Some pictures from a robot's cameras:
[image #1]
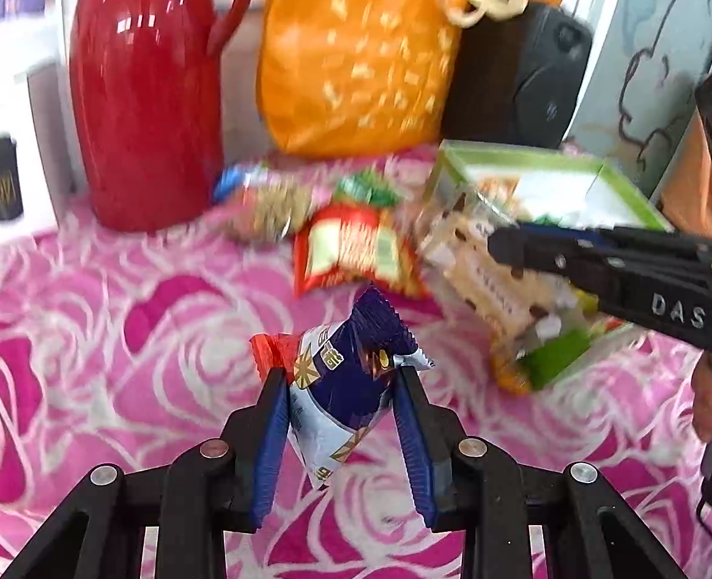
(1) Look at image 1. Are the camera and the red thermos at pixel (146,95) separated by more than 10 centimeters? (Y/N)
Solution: Y.
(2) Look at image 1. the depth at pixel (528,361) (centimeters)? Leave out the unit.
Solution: 24.7
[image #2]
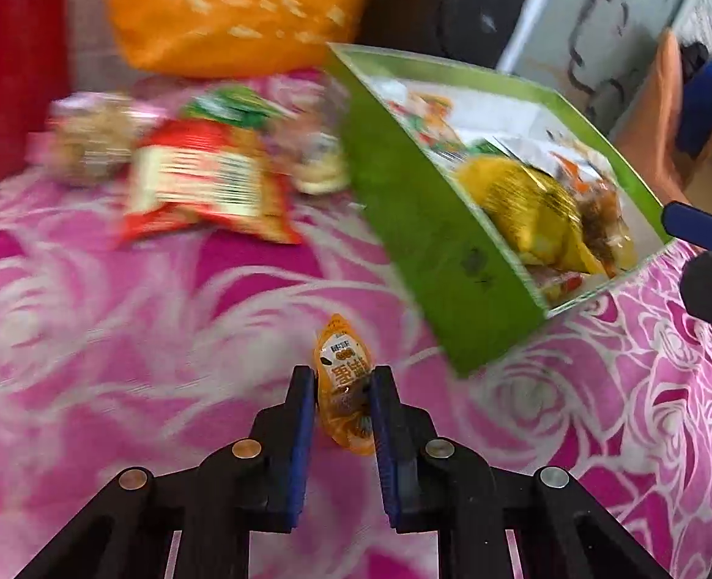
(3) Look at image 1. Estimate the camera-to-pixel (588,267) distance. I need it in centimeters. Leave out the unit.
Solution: 12.1
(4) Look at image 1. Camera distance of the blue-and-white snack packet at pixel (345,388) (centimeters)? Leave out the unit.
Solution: 10.2
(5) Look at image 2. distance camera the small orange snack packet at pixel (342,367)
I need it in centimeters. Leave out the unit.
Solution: 12.3
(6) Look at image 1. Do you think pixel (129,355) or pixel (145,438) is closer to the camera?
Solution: pixel (145,438)
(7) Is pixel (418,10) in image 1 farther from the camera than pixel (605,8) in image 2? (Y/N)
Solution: N.
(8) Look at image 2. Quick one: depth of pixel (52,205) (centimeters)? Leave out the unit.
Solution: 15.8
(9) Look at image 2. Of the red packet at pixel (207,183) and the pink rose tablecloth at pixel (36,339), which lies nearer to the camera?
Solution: pink rose tablecloth
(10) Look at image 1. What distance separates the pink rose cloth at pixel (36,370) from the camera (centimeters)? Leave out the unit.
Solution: 16.8
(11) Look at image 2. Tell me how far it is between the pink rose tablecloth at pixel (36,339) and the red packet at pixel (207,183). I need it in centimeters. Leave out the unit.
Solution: 10.9
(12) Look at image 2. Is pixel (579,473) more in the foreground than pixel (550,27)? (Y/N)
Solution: Y.
